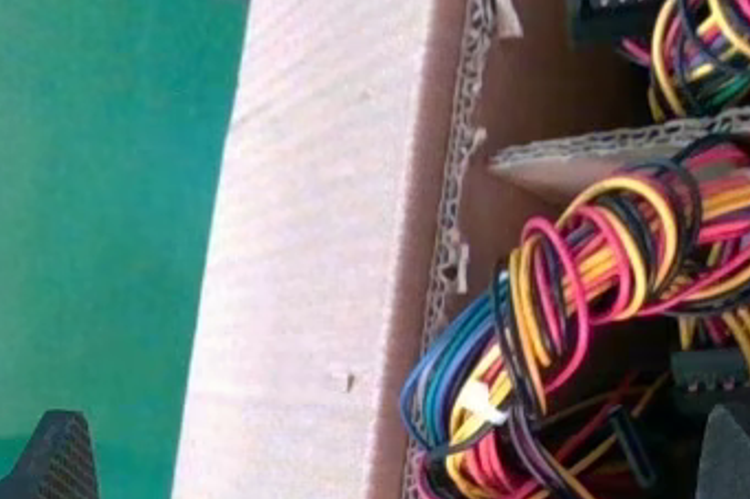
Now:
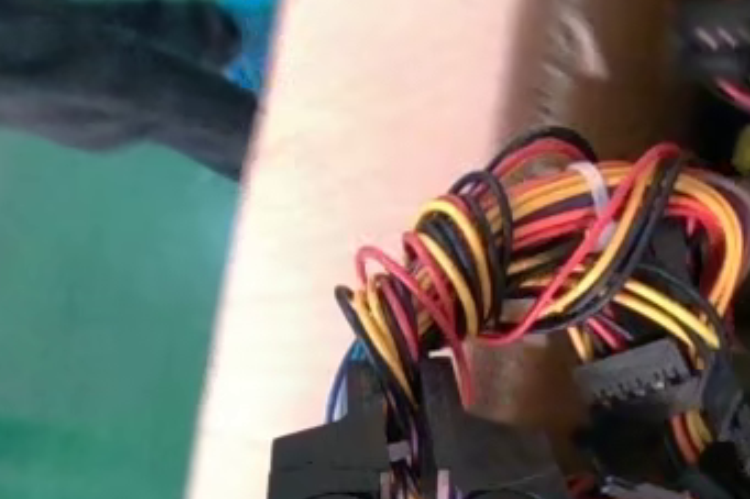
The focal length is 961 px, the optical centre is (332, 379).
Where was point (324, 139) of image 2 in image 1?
[285, 109]
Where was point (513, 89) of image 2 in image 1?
[438, 53]
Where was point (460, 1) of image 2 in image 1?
out of view
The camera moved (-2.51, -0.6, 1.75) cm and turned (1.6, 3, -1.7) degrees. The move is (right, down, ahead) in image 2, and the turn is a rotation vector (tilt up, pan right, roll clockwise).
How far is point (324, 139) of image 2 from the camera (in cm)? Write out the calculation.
In image 1: (285, 109)
Lens distortion: small
Without the rotation = (285, 109) rotated by (-1.6, -3, 1.7) degrees = (243, 135)
Disparity in x = 243 - 324 = -81 px
Pixels from centre = 243 - 332 = -89 px
Depth = (focal length * move right - pixels from centre * move ahead) / disparity = (961 * (-2.51) - (-89) * 1.75) / (-81) = (-2412.11 - (-155.75)) / (-81) = -2256.36 / (-81) = 27.9 cm
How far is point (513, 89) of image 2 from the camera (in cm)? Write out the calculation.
In image 1: (438, 53)
Lens distortion: small
Without the rotation = (438, 53) rotated by (-1.6, -3, 1.7) degrees = (396, 87)
Disparity in x = 396 - 513 = -117 px
Pixels from centre = 396 - 332 = 64 px
Depth = (focal length * move right - pixels from centre * move ahead) / disparity = (961 * (-2.51) - 64 * 1.75) / (-117) = (-2412.11 - 112) / (-117) = -2524.11 / (-117) = 21.6 cm
